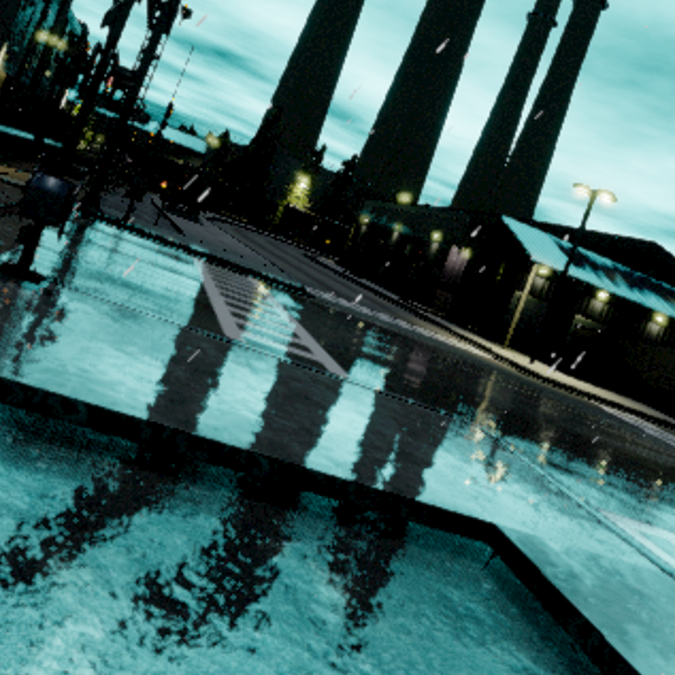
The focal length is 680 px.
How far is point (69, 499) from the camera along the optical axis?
576cm

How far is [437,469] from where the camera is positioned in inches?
376

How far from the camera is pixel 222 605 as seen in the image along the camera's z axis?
5428mm

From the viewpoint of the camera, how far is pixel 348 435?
9.40 meters

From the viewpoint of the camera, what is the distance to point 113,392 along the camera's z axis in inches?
289

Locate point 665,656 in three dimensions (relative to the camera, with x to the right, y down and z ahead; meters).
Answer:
(2.83, 2.67, 6.63)

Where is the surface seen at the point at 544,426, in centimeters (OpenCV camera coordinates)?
(544, 217, 1904)

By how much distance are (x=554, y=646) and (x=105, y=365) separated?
18.0 ft

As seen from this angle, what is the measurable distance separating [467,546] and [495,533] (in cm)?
55

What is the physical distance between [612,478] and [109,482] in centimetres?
1223

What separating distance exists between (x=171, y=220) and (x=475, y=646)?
120ft

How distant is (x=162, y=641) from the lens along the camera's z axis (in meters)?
4.77

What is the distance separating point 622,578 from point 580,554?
469 millimetres

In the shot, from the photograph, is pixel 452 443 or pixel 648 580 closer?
pixel 648 580

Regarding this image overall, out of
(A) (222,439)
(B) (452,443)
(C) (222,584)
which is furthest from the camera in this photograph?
(B) (452,443)

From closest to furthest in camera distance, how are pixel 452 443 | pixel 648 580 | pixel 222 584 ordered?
pixel 222 584 → pixel 648 580 → pixel 452 443

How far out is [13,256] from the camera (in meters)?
13.3

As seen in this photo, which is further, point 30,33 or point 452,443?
point 30,33

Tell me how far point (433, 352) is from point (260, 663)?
22073mm

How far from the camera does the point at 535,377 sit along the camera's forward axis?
3237cm

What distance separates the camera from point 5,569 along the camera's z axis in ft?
14.7

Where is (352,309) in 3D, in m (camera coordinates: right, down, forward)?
(0.62, -1.48, 30.99)

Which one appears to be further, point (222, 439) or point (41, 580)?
point (222, 439)
